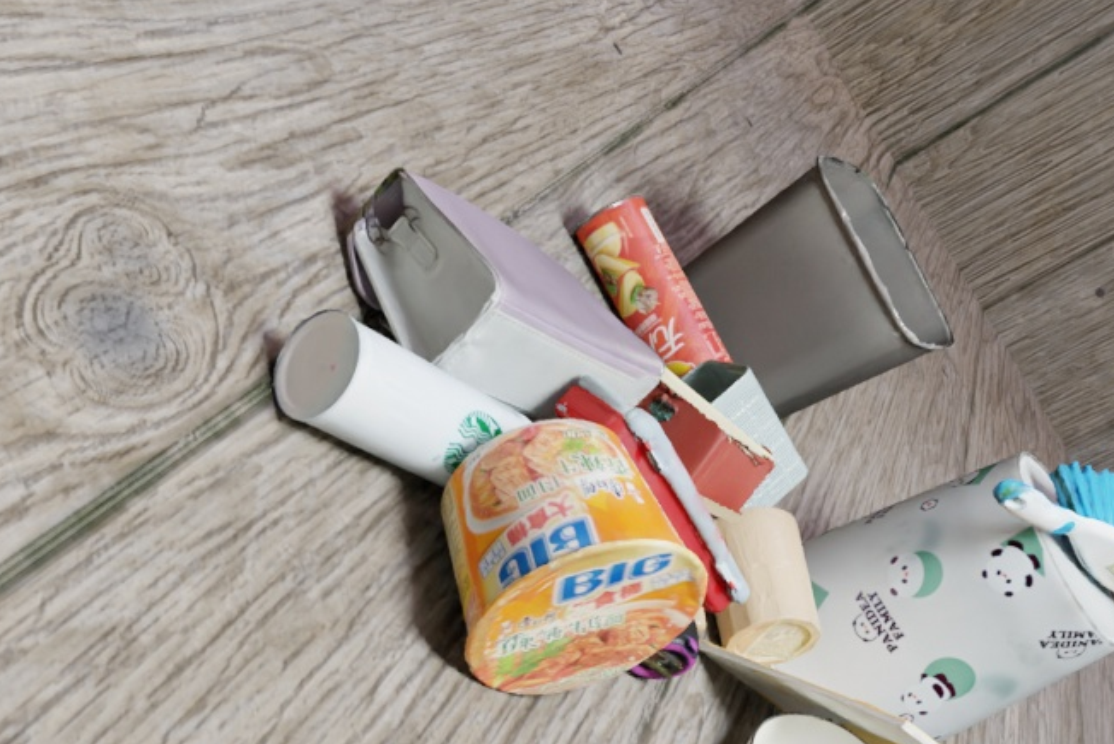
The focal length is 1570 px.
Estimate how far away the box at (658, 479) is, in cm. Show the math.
Edge pixels: (577, 380), (747, 598)
Actual size ≈ 19.1 cm
Apparent size = √((747 − 577)² + (598 − 380)²) = 276 px
Distance from the camera = focal length × actual size / apparent size = 1570 × 19.1 / 276 = 108.6 cm
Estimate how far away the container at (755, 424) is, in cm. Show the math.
Edge pixels: (709, 362), (776, 506)
Actual size ≈ 13.2 cm
Apparent size = √((776 − 709)² + (506 − 362)²) = 159 px
Distance from the camera = focal length × actual size / apparent size = 1570 × 13.2 / 159 = 130.3 cm
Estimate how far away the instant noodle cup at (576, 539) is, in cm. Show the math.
Edge pixels: (571, 418), (571, 688)
Actual size ≈ 16.3 cm
Apparent size = 688 − 418 = 270 px
Distance from the camera = focal length × actual size / apparent size = 1570 × 16.3 / 270 = 94.8 cm
